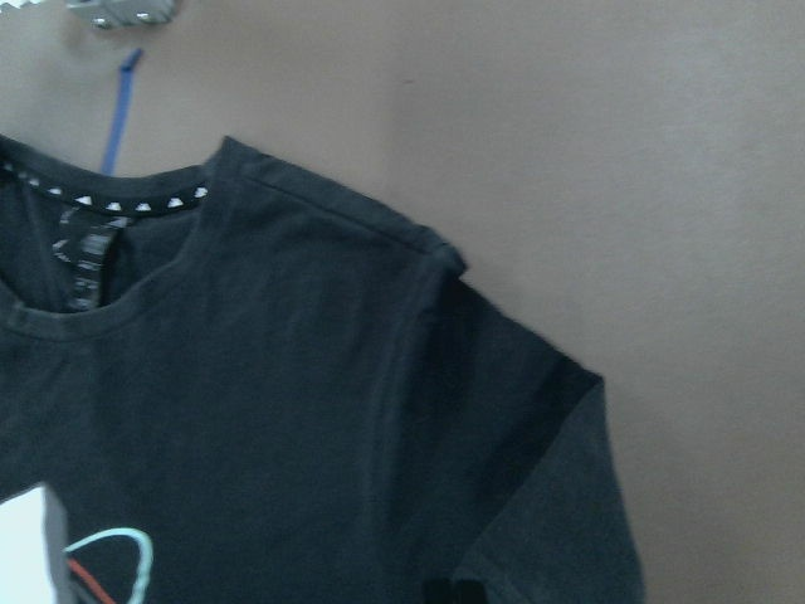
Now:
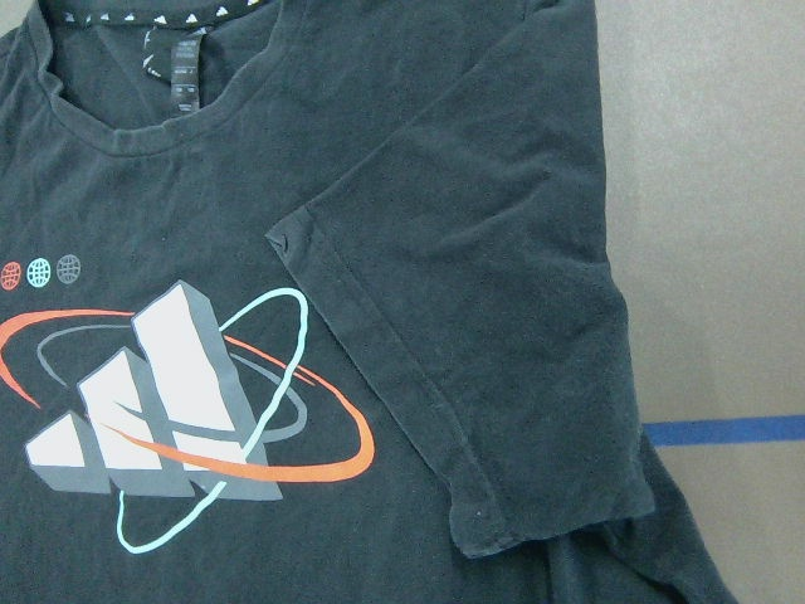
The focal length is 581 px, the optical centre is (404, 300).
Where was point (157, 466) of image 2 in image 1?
out of view
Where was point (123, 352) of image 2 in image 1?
out of view
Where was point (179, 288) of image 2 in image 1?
[39, 490]
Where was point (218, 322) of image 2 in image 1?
[66, 541]
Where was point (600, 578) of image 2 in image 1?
out of view
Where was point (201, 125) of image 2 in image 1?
[94, 326]
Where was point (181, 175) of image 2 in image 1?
[66, 371]
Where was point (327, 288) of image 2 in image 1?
[173, 543]
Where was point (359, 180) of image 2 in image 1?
[228, 433]
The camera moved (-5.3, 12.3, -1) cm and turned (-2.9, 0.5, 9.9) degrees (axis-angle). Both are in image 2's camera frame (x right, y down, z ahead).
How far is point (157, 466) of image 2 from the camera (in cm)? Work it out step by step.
In image 1: out of view, so can't triangulate
Depth by eye ≈ 30.9 cm
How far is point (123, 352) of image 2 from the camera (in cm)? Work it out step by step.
In image 1: out of view, so can't triangulate
Depth by eye ≈ 32.5 cm
